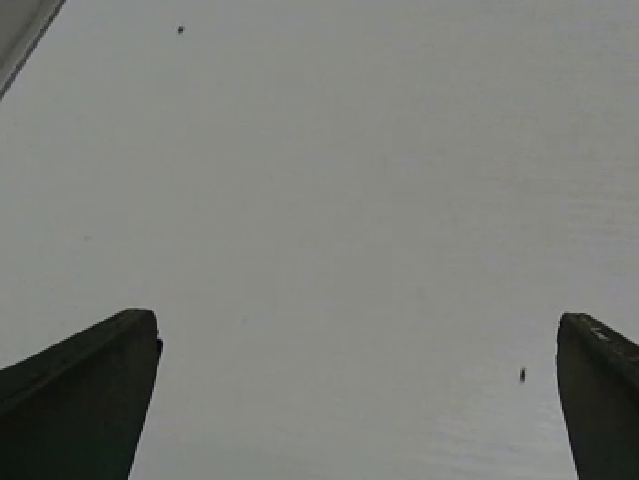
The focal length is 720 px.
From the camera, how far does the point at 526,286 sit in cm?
23.0

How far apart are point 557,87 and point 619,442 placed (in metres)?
0.196

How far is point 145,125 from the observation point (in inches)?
12.85

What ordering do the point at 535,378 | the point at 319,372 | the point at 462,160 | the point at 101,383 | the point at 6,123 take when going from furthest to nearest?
the point at 6,123 → the point at 462,160 → the point at 319,372 → the point at 535,378 → the point at 101,383

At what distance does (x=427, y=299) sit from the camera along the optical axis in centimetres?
23.7

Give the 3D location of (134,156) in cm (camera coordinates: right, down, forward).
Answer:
(-7.9, -3.6, 31.6)

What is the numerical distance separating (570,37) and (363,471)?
0.627 feet

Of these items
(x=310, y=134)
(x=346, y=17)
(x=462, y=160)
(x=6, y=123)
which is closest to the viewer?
(x=462, y=160)

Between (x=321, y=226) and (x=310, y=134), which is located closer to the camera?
(x=321, y=226)

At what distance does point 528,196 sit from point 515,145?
0.97 inches

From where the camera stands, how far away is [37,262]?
296mm

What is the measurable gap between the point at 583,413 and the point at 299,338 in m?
0.129

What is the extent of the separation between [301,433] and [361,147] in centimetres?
11.5

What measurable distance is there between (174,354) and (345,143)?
0.341ft

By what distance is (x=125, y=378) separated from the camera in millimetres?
136

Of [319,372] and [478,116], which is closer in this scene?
[319,372]

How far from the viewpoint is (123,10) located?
0.384 m

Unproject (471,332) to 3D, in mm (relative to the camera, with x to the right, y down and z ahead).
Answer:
(49, 29, 226)

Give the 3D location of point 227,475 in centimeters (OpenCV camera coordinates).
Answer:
(-2.8, 7.2, 22.3)

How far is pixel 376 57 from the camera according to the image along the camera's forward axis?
31.1 centimetres

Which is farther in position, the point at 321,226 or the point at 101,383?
the point at 321,226

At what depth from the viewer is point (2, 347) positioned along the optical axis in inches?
10.89

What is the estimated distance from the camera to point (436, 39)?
307mm
